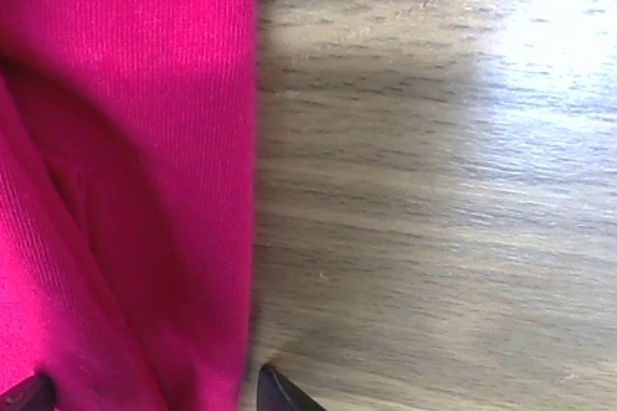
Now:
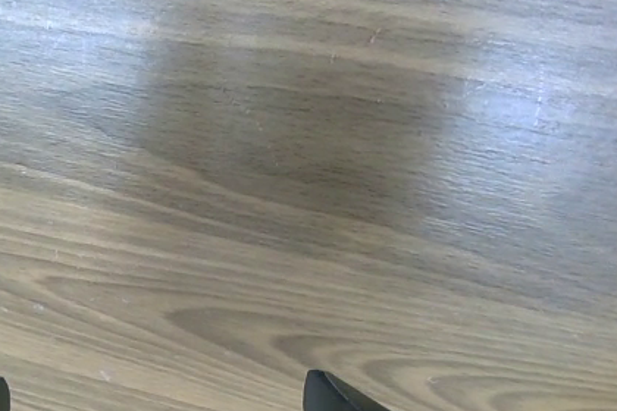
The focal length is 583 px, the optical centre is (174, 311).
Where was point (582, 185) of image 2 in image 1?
[506, 326]
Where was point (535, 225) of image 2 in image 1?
[462, 359]
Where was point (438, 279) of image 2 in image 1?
[369, 400]
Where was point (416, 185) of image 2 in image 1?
[328, 320]
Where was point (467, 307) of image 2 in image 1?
out of view
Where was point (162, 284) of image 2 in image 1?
hidden
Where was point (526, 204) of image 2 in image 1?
[449, 341]
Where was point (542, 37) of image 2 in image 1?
[436, 193]
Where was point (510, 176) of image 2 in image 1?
[426, 316]
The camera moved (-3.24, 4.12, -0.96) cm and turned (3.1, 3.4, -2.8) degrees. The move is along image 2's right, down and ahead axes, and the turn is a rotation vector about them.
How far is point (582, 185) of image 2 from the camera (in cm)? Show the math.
Same point in image 1: (506, 326)
Lens distortion: too large to triangulate
Depth by eye: about 13.0 cm
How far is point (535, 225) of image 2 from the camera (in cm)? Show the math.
Same point in image 1: (462, 359)
Lens distortion: small
With the camera's turn undone = (462, 359) rotated by (-3.1, -3.4, 2.8) degrees = (418, 402)
Parallax in y = 402 - 225 = 177 px
Pixels from centre = 402 - 311 = 91 px
Depth = (focal length * move down - pixels from centre * move ahead) / parallax = (583 * 4.12 - 91 * (-0.96)) / 177 = (2401.96 - (-87.36)) / 177 = 2489.32 / 177 = 14.1 cm
